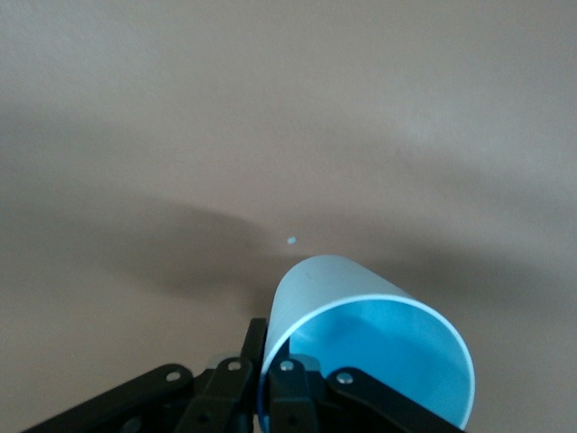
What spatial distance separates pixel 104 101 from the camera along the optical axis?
10.15 inches

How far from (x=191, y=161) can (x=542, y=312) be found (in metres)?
0.366

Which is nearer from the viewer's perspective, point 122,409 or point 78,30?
point 122,409

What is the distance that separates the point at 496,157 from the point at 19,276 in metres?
0.413

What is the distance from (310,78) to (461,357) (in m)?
0.220

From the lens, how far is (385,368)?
0.581 feet

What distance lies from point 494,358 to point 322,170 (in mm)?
266

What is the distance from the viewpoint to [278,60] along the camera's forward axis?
266 mm

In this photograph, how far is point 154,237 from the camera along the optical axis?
0.937 feet

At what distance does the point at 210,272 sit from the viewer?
298mm

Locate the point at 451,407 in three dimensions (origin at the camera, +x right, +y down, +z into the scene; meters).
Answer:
(0.063, 0.073, 0.136)

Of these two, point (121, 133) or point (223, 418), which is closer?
point (223, 418)

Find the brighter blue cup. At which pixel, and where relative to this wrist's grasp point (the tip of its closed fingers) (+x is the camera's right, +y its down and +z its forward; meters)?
(365,347), offset (0.052, 0.009, 0.030)

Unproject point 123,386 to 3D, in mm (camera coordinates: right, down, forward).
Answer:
(-51, 50, 105)

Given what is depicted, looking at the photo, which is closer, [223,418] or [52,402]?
[223,418]

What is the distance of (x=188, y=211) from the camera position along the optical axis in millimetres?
284

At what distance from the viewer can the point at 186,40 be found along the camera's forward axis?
0.836 ft

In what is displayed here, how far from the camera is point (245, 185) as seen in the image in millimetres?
285
